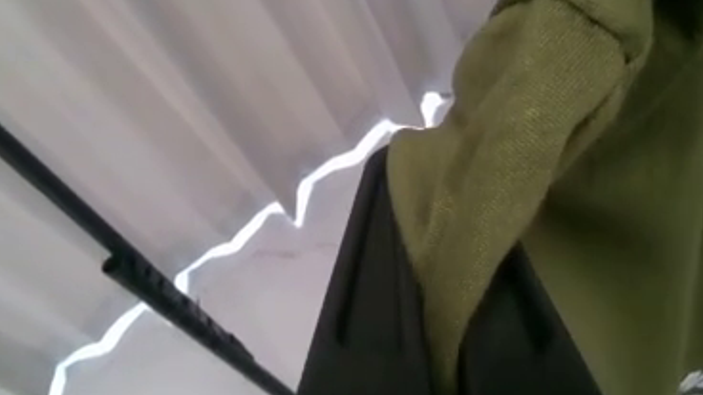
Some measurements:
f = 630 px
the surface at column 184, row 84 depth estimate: 4.3 feet
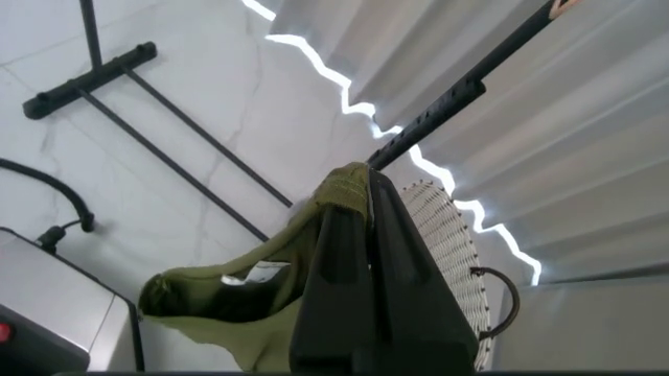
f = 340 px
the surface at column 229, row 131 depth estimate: 3.6 feet
